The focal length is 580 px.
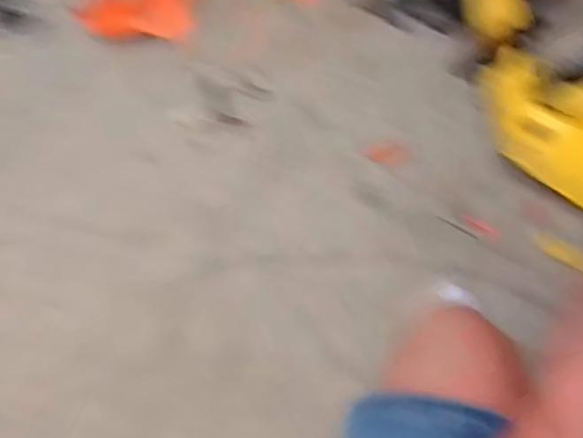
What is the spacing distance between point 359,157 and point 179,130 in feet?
1.337

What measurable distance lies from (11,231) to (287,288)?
599mm

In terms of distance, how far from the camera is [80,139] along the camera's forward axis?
133.9 cm

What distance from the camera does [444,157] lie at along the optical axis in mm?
1218

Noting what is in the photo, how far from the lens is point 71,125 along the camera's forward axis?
1362 millimetres

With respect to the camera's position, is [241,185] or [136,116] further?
[136,116]

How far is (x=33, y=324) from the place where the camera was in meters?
1.112

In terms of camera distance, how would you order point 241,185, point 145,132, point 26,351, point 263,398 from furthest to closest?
point 145,132 → point 241,185 → point 26,351 → point 263,398

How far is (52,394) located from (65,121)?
64.0 centimetres

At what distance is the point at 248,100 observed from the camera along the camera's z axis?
134.1cm

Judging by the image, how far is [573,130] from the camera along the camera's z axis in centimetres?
109.6

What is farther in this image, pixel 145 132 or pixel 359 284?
pixel 145 132

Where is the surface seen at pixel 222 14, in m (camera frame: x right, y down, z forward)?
(-0.176, -0.528, 1.511)

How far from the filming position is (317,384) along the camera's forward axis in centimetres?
93.5

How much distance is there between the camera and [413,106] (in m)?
1.236

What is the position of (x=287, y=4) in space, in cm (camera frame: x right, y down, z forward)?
(-1.0, -56.2, 152.4)

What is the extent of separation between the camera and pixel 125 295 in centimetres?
112.2

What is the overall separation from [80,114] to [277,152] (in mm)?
487

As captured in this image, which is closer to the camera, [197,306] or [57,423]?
[57,423]

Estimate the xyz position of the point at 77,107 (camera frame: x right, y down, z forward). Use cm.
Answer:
(-49.7, -26.1, 138.5)

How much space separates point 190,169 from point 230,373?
455 millimetres

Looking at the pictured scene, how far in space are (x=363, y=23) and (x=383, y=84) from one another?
9.85 inches

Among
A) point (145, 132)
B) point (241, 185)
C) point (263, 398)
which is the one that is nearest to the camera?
point (263, 398)
